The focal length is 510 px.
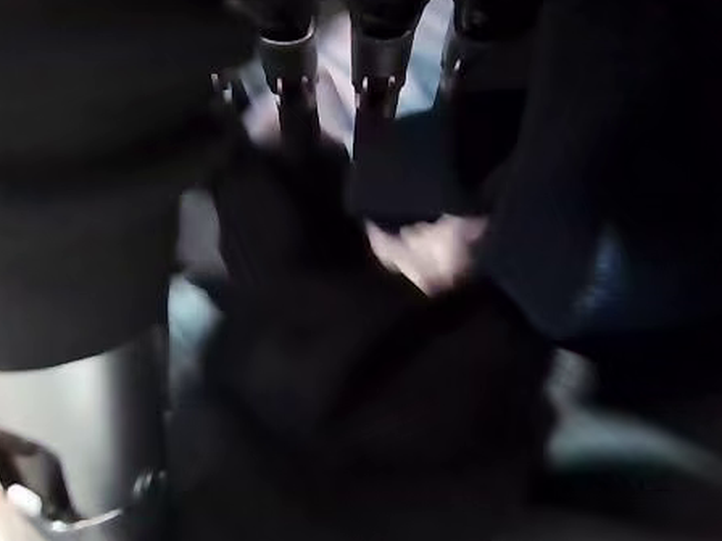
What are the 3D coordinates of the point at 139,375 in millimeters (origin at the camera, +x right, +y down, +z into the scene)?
(-32, 15, 71)

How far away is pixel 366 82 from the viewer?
0.13 m

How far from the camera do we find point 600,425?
13.2 cm

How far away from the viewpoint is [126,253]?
0.06m

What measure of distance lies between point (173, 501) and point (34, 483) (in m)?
0.03

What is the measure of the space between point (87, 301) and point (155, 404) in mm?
25

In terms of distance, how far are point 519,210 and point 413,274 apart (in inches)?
1.15

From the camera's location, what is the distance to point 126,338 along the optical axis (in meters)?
0.07

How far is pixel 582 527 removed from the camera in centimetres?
11.9

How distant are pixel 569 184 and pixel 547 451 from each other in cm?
6.4

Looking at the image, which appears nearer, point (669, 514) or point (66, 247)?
point (66, 247)

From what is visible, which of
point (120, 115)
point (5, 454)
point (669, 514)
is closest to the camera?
point (120, 115)

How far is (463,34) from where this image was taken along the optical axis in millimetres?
111

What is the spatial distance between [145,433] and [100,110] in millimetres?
52

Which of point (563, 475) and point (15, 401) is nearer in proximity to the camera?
point (15, 401)

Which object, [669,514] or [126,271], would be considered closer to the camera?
[126,271]

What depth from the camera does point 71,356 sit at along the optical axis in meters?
0.06

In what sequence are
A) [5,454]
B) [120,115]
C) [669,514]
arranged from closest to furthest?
1. [120,115]
2. [5,454]
3. [669,514]

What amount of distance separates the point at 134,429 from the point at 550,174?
0.320ft

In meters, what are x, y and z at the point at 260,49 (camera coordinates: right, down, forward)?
(-0.024, -0.053, 0.122)

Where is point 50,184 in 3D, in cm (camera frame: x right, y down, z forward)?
(-3.0, -0.8, 4.8)

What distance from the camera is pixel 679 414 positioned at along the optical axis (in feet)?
0.42

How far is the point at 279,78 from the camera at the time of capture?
0.13m
